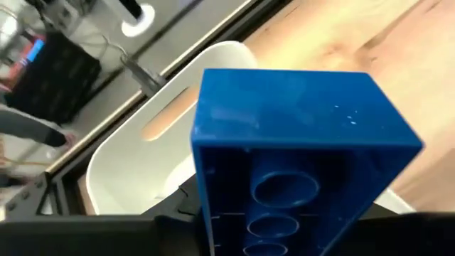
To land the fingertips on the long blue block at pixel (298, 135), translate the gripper 0 in to the right, 2 in up and 2 in back.
